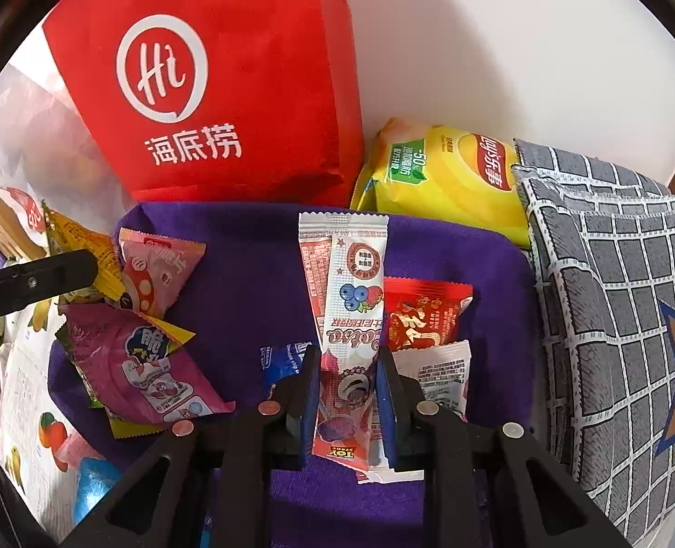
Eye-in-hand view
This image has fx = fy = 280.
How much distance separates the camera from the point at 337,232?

11.5 centimeters

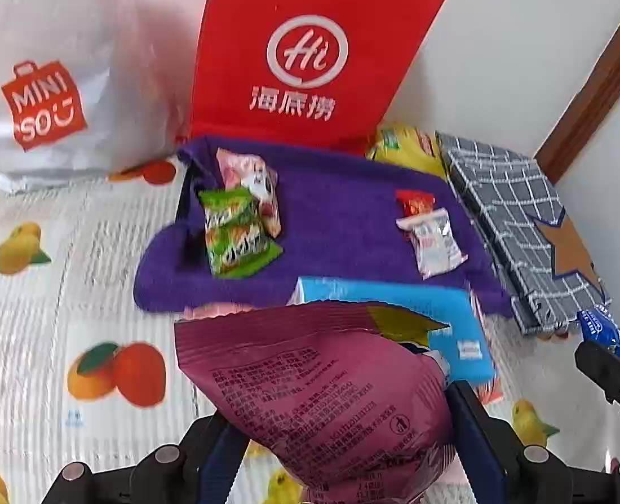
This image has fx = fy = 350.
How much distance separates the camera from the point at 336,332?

10.1 centimeters

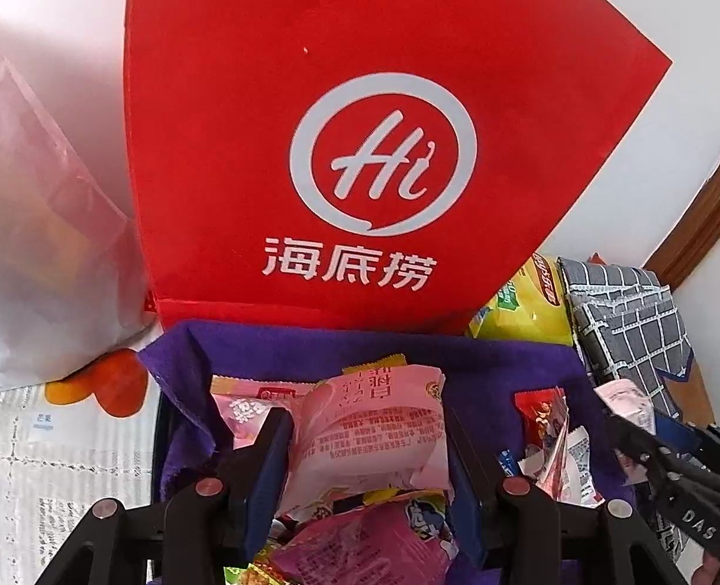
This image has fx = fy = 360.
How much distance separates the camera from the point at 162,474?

14.1 centimeters

